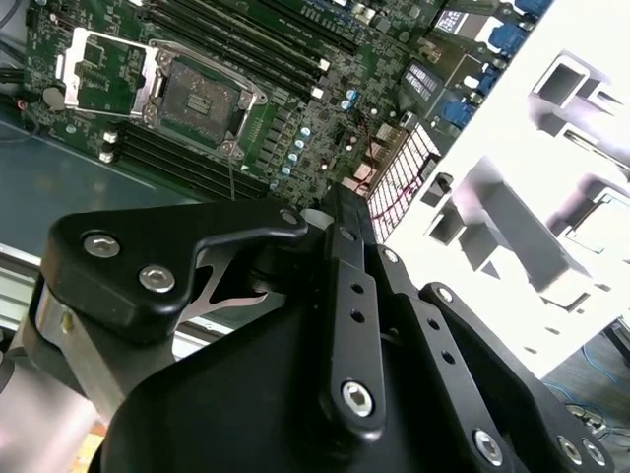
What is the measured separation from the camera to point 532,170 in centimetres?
36.9

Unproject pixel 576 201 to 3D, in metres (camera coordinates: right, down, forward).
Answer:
(0.261, -0.033, 0.384)

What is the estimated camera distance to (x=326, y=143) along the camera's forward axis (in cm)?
34.8

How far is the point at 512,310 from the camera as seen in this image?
47.1 centimetres

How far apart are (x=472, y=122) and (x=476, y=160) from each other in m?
0.02

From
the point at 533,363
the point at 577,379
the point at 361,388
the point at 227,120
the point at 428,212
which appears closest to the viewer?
the point at 361,388

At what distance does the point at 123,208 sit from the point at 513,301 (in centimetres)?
43.2

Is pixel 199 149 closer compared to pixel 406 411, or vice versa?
pixel 406 411

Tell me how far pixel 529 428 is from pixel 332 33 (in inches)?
11.61

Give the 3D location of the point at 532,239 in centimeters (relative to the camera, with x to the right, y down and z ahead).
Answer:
(17.4, 0.4, 30.8)

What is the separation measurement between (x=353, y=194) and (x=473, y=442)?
10.9 cm

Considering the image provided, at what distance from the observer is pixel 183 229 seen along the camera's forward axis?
89 millimetres

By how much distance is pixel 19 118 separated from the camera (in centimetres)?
35.4

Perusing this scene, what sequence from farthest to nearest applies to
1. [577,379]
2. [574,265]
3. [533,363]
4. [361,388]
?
[577,379] → [533,363] → [574,265] → [361,388]

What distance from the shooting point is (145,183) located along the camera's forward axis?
369 mm

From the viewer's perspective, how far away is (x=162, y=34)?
0.31 meters

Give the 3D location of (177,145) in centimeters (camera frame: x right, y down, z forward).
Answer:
(-12.3, -8.1, 35.3)

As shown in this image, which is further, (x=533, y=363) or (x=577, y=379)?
(x=577, y=379)

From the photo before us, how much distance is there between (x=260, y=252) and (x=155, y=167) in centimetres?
29.9

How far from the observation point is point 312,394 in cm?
6.4

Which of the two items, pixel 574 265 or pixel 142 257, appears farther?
pixel 574 265

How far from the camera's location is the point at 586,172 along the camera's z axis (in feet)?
1.21
